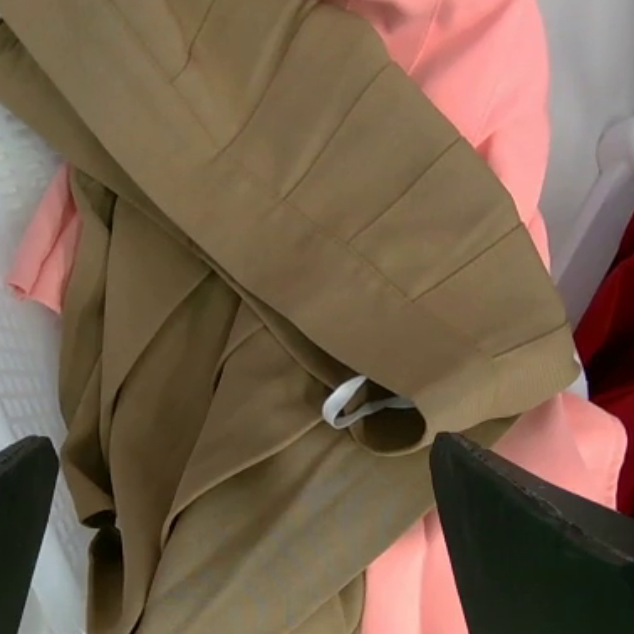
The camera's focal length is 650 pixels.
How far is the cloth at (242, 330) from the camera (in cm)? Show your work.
Physical span ≈ 22.2 cm
Edge pixels: (63, 358), (551, 284)
Span in pixels = √((551 - 63)² + (358 - 284)²) = 494 px
Depth = focal length × physical span / span in pixels = 650 × 22.2 / 494 = 29.2 cm
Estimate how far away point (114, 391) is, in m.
0.292
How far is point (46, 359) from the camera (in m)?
0.332
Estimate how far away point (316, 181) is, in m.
0.287
